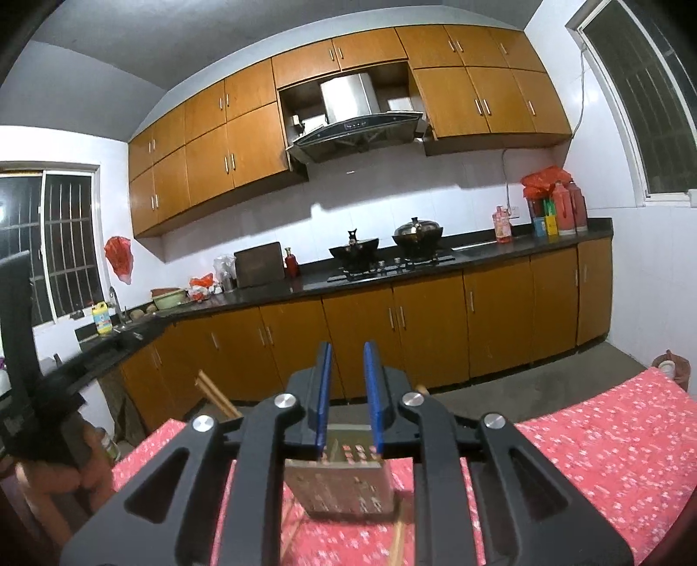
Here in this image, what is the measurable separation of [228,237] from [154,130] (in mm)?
1274

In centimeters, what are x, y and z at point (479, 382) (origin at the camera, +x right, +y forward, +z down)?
(80.7, 140.6, 59.9)

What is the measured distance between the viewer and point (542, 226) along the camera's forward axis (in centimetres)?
148.5

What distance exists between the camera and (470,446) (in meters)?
0.063

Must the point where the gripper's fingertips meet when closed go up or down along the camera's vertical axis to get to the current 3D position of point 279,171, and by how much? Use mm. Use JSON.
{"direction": "up", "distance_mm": 737}

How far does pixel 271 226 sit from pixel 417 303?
1.262 meters

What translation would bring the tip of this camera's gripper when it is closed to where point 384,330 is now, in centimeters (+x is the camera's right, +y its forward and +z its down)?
(19.9, 126.6, 21.1)

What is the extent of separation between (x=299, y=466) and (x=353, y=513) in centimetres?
12.2

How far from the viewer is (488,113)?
4.140ft

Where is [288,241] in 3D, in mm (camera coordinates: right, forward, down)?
(-445, 1975, -322)

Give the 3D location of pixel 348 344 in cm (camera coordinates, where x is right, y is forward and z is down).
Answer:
(0.9, 143.7, 32.9)

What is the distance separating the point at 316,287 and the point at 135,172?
6.686 ft

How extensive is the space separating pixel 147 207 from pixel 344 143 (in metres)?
1.703

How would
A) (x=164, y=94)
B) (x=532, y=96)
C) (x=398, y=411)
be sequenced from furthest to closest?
1. (x=164, y=94)
2. (x=532, y=96)
3. (x=398, y=411)

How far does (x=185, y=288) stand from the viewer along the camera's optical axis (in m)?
2.116

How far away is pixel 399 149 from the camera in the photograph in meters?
1.741

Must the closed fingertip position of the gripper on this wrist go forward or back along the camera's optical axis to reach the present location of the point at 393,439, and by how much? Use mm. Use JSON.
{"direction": "back", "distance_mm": 62}

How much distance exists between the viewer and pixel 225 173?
5.161ft

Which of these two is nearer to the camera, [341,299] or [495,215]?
[341,299]

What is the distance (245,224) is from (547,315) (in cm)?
223.4

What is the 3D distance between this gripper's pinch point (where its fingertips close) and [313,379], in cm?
3.8

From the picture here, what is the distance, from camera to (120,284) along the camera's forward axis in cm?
163.7

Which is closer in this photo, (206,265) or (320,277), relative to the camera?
(320,277)

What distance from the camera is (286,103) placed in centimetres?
157.8

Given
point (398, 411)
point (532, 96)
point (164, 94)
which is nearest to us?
point (398, 411)

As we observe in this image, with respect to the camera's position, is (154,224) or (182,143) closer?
(182,143)

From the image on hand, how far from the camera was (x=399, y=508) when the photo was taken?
266 mm
